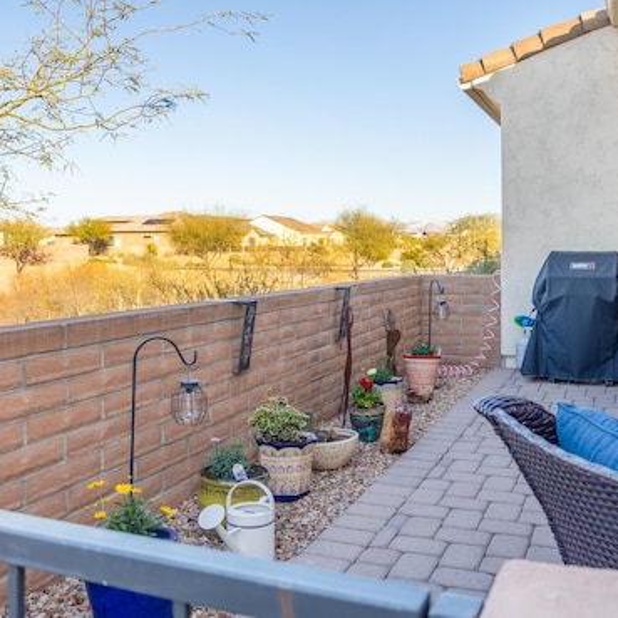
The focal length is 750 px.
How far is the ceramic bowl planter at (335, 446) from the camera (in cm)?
441.6
